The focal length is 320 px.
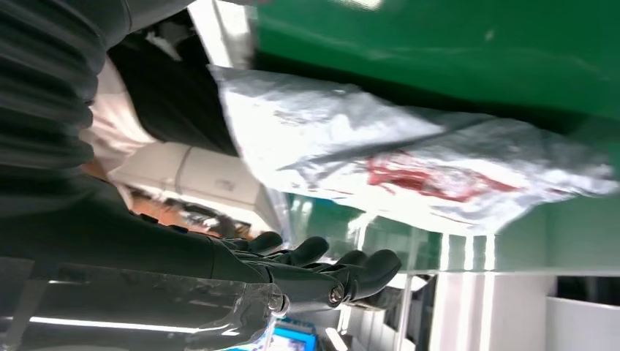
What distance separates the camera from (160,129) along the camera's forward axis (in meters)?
0.822

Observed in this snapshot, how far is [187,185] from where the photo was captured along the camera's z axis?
1.115 meters

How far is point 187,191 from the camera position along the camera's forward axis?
1.114 m

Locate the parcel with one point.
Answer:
[409,161]

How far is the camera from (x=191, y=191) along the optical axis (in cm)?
111.5

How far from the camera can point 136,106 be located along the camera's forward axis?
768mm

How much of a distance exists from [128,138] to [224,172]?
365 millimetres

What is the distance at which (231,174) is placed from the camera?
1140 mm

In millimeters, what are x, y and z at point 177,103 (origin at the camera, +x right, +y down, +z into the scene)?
(-340, -196, 809)

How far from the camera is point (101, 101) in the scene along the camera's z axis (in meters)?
0.733

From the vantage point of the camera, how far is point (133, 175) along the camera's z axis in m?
1.094

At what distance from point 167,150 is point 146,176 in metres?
0.116

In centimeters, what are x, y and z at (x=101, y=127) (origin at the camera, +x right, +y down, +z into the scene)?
(-50.7, -12.7, 76.4)
